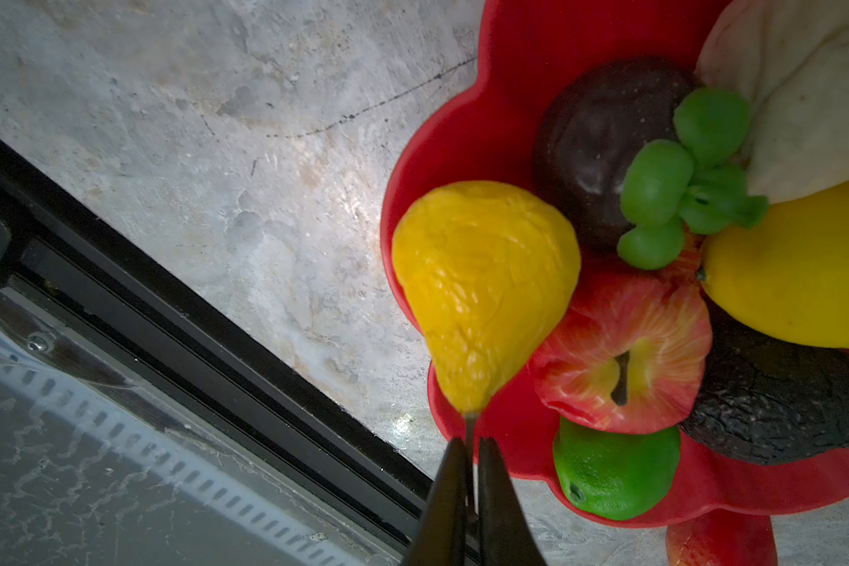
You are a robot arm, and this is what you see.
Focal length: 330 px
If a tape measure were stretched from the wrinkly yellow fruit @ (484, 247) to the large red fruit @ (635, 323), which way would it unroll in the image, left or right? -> right
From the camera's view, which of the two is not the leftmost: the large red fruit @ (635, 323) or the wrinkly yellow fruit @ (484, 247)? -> the large red fruit
